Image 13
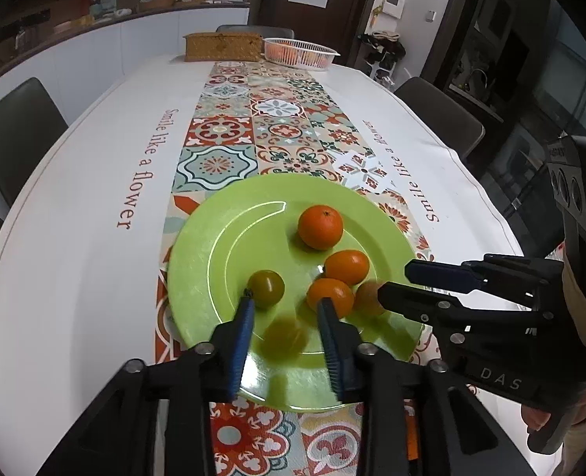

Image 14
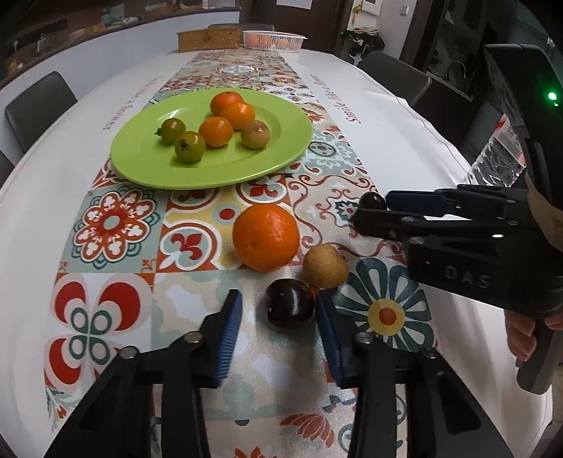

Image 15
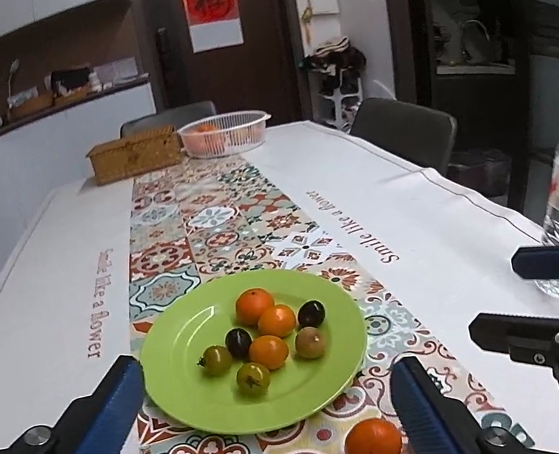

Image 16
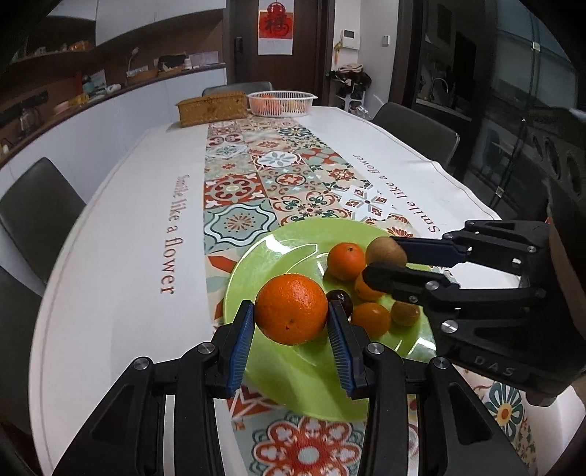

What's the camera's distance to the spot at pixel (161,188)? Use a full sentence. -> Looking through the camera, the spot at pixel (161,188) is about 14.4in away.
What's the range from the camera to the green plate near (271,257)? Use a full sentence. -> In this image, the depth of the green plate near (271,257) is roughly 9.2in.
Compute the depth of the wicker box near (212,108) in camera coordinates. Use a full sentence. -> The wicker box near (212,108) lies at roughly 25.7in from the camera.
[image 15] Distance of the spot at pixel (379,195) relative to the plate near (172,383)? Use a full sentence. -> As the crow flies, the plate near (172,383) to the spot at pixel (379,195) is 18.7in.
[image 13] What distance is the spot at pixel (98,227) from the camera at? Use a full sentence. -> The distance between the camera and the spot at pixel (98,227) comes out to 7.5in.
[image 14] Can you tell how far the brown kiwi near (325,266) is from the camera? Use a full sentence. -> The range from the camera to the brown kiwi near (325,266) is 4.9in.
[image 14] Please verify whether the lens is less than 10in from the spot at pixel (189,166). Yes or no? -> Yes
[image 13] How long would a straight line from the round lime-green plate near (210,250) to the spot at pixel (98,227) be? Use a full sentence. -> The direct distance between the round lime-green plate near (210,250) and the spot at pixel (98,227) works out to 5.4in.
